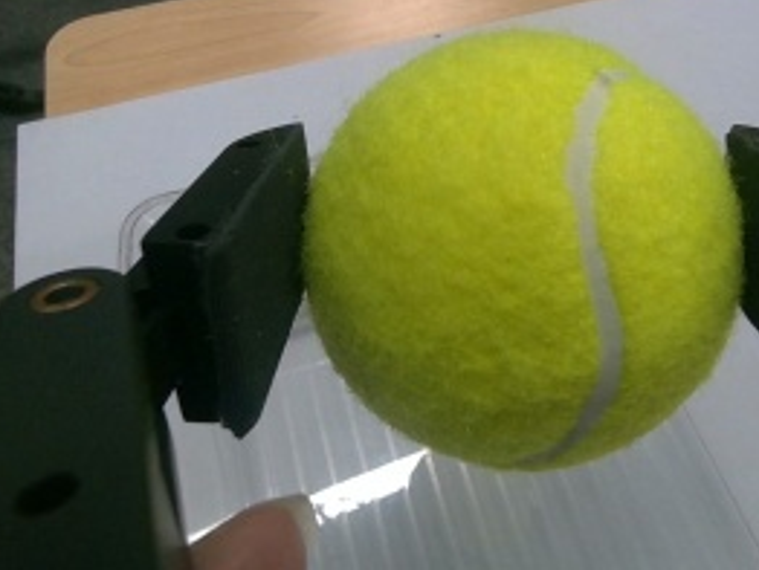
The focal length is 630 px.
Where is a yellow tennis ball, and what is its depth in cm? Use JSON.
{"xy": [522, 250], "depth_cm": 8.1}
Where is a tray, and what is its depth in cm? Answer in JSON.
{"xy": [543, 516], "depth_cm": 20.0}
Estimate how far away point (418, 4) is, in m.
0.377
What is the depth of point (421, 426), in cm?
9.4
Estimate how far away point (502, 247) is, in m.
0.081
